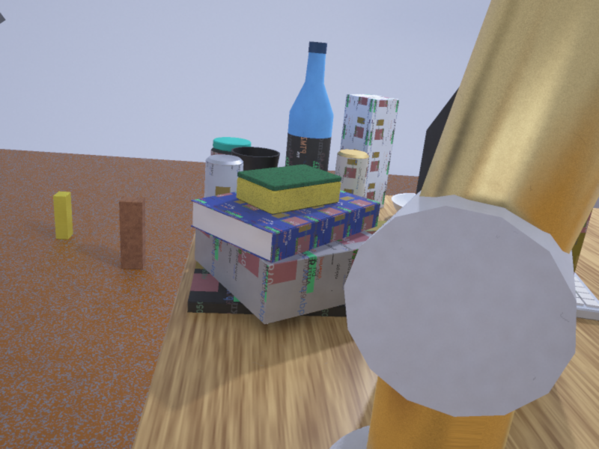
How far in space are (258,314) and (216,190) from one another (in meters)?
0.235

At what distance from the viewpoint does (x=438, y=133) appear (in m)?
0.440

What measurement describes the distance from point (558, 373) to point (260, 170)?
45.3 centimetres

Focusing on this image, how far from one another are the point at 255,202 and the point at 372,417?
1.083 feet

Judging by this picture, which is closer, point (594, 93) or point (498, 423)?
point (594, 93)

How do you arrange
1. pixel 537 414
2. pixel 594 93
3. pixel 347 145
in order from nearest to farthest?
pixel 594 93 → pixel 537 414 → pixel 347 145

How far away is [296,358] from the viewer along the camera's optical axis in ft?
1.706

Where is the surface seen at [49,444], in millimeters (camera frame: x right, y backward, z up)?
(-756, -1579, -667)

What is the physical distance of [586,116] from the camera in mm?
210

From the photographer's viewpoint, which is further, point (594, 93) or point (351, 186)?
point (351, 186)

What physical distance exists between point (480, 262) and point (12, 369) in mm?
2085

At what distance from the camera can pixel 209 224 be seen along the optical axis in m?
0.593

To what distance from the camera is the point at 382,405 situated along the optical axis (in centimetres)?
29.7

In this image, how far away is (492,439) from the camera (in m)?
0.277

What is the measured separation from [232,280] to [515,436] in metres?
0.328

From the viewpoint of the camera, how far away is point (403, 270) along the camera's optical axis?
0.238 m

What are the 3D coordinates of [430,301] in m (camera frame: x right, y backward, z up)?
(0.059, -0.237, -0.035)

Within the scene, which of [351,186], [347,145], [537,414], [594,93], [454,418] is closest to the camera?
[594,93]

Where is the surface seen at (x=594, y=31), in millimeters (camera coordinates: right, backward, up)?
(112, -198, 73)

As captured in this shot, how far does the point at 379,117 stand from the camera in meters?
0.961

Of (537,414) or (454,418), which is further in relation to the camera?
(537,414)

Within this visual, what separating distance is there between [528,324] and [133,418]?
1734 millimetres

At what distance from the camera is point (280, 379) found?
0.485 metres
